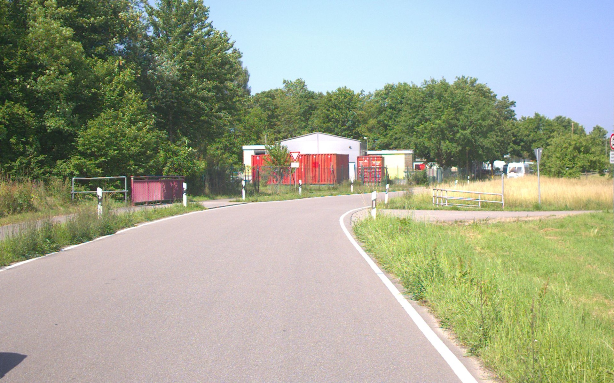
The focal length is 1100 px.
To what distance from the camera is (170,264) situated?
1798cm

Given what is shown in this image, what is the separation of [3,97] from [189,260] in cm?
2894

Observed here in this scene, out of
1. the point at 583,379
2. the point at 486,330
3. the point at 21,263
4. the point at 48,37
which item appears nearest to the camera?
the point at 583,379

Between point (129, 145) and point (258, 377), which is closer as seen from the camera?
point (258, 377)

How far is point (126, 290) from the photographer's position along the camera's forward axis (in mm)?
13907

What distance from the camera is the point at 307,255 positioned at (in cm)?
1994

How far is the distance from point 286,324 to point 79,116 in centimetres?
3748

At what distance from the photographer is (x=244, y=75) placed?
2443 inches

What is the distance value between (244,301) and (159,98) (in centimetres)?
4650

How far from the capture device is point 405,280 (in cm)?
1540

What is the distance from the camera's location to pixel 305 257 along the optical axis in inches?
770

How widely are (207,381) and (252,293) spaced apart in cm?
575

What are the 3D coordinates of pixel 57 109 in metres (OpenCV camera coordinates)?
(-10.53, -3.32, 46.68)

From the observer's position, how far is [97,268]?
56.1ft

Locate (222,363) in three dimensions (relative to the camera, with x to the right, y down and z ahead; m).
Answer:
(-0.65, 1.38, 8.62)

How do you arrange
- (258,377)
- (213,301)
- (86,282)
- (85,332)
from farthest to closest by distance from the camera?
(86,282), (213,301), (85,332), (258,377)

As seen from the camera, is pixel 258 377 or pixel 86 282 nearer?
pixel 258 377

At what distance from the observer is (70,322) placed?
432 inches

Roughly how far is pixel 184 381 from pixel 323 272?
8804mm

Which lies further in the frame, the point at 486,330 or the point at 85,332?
the point at 85,332

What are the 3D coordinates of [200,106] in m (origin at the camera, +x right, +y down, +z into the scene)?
(-5.80, -4.53, 61.13)

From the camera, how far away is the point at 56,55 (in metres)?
46.7

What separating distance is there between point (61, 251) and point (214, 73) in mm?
43805
